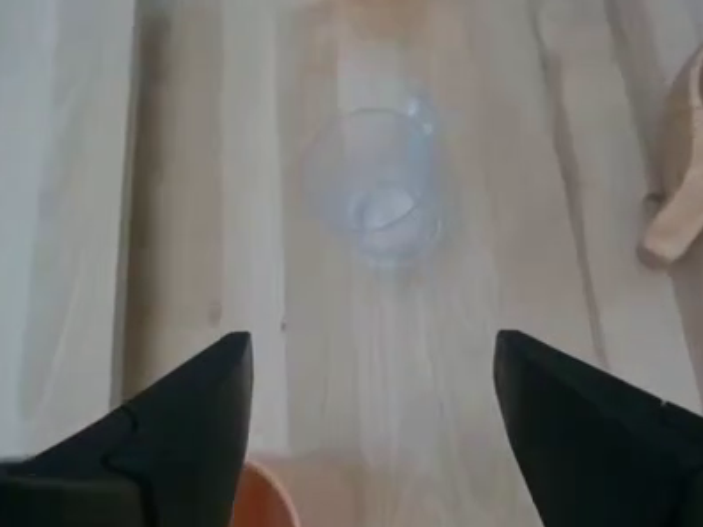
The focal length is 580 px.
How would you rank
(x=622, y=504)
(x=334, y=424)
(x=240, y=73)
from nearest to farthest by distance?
(x=622, y=504) < (x=334, y=424) < (x=240, y=73)

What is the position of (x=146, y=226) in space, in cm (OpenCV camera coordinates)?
(-15.6, -2.8, 42.9)

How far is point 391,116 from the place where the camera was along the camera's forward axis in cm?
40.6

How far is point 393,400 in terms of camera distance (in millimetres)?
351

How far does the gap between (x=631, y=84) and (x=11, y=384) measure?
445 mm

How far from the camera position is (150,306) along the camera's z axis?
40.9cm

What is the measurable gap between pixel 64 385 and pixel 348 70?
294 mm

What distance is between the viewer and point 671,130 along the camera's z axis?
1.044 feet

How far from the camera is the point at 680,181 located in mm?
288

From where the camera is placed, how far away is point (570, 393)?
81mm

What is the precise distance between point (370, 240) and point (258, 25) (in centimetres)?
21.0

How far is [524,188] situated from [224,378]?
0.319m

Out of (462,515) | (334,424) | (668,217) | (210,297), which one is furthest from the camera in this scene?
(210,297)

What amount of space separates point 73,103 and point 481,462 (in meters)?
0.377

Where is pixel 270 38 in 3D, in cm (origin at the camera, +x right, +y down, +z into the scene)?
(-6.4, -17.9, 45.1)

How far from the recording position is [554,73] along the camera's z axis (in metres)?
0.386

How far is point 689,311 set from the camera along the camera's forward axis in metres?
0.327

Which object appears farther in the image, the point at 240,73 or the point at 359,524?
the point at 240,73

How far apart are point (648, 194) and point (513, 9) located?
0.529ft

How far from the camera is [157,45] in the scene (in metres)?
0.479

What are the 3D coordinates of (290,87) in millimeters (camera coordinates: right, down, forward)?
(-47, -133, 434)

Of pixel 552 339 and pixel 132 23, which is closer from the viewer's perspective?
pixel 552 339

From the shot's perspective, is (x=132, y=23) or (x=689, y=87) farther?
(x=132, y=23)
